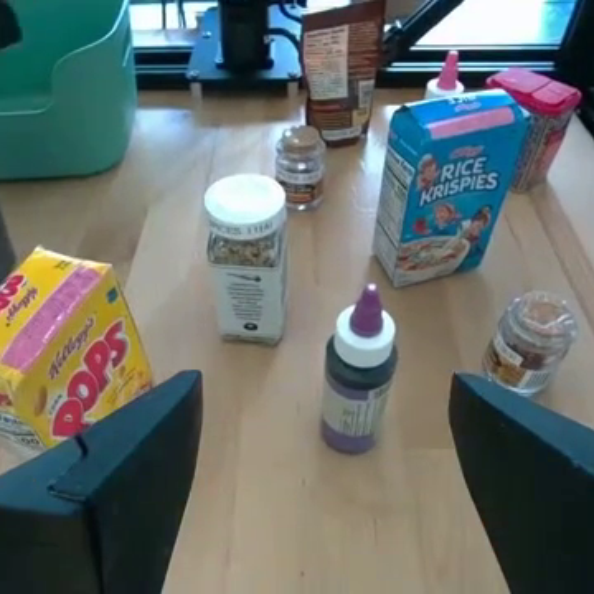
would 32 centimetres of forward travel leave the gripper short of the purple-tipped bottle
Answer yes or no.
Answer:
no
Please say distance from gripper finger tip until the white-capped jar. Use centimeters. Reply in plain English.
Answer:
The fingertips are 19.9 centimetres from the white-capped jar.
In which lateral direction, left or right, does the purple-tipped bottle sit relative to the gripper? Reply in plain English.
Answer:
I'm going with right.
